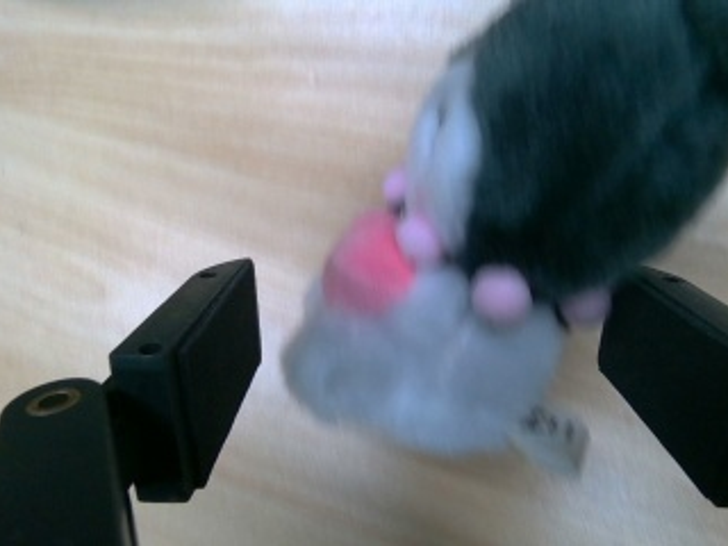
> For this photo, is the spot at (155, 112) or the spot at (565, 89) closer to the camera?
the spot at (565, 89)
> At what distance from the camera does the spot at (369, 123) appear? [m]
0.137 meters
> Is the spot at (199, 401) or the spot at (98, 224) the nearer one?
the spot at (199, 401)
> What distance is there between the spot at (155, 112) and the spot at (369, 123)? [m]
0.066 meters
> Where along the depth axis is the spot at (219, 244), counting from the camera? [m]
0.148 meters
> Depth to the spot at (217, 58), please. [m]
0.146 meters
